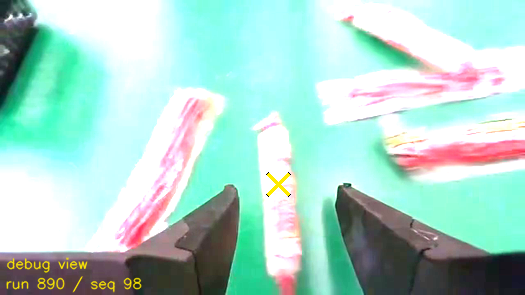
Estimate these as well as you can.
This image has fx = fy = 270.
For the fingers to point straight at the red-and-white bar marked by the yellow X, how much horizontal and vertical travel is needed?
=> left: 0.4 cm and up: 0.2 cm
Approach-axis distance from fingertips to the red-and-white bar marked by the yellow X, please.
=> approx. 0.7 cm
